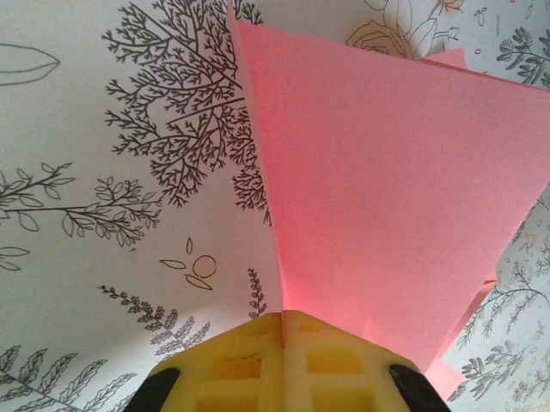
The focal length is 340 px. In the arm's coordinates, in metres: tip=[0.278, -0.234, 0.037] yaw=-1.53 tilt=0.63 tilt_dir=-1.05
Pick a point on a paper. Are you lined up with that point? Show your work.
Paper: pixel (390, 165)
Where the gripper would land, going straight down: (248, 300)
Offset right in the picture ~ 0.044 m
Offset up in the picture ~ 0.044 m
Picture right, in the arm's axes = (cos(yaw), sin(yaw)) = (cos(-1.53), sin(-1.53)) = (0.041, -0.999)
Picture up, in the arm's axes = (-sin(yaw), cos(yaw)) = (0.999, 0.041)
Move = offset right * picture right + offset up * picture up = 0.044 * (0.041, -0.999) + 0.044 * (0.999, 0.041) = (0.046, -0.042) m
Target = tip + move = (0.278, -0.234) + (0.046, -0.042) = (0.324, -0.276) m
Length of the move = sqrt(0.046**2 + (-0.042)**2) = 0.062 m
Lined up (within 0.02 m)? 0.062 >= 0.02, so no
